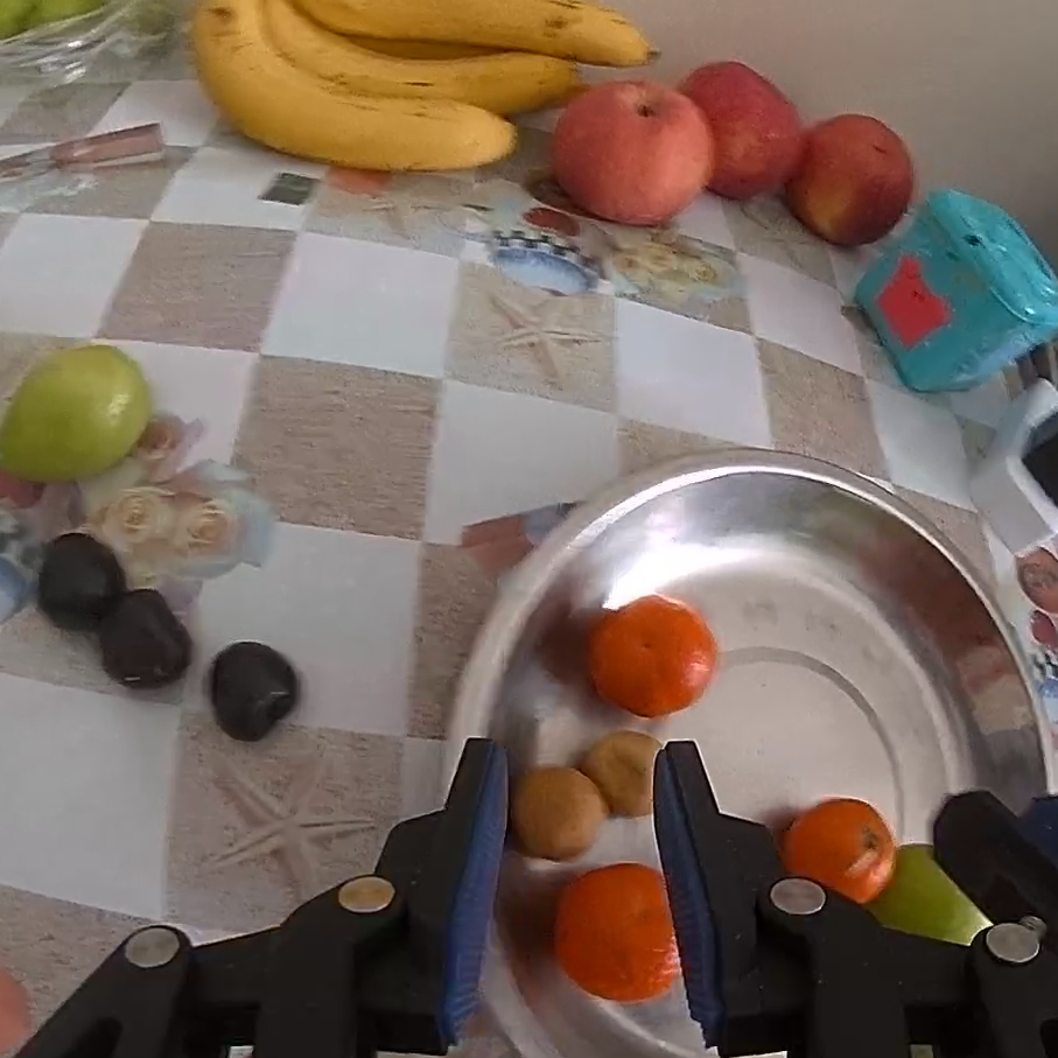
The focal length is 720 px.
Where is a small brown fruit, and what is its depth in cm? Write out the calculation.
Position in the image: (621, 762)
Opposite edges: (612, 813), (622, 730)
Size in the image = √((622 − 612)² + (813 − 730)²) = 84 px
True size ≈ 2.4 cm
Distance from the camera = focal length × true size ÷ size in the image = 720 × 2.4 ÷ 84 = 20.6 cm
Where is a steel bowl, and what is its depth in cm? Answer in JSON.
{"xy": [874, 673], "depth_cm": 26.0}
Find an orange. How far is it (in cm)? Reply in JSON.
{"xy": [615, 941], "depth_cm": 16.7}
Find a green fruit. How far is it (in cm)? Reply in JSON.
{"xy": [77, 415], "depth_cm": 17.0}
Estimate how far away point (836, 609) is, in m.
0.26
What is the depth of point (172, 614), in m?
0.18
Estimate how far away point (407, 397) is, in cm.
23.9
